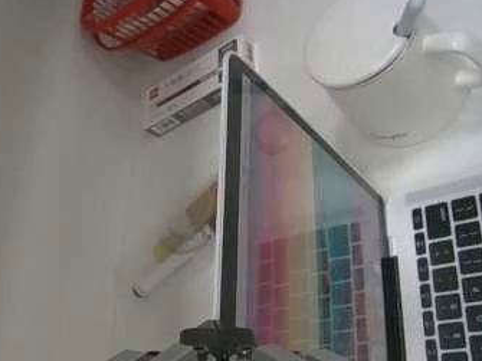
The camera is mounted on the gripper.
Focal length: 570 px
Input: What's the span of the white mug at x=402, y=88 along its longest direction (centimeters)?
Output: The length of the white mug at x=402, y=88 is about 11.9cm.
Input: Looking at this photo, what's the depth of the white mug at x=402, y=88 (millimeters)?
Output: The z-distance from the camera to the white mug at x=402, y=88 is 381mm.
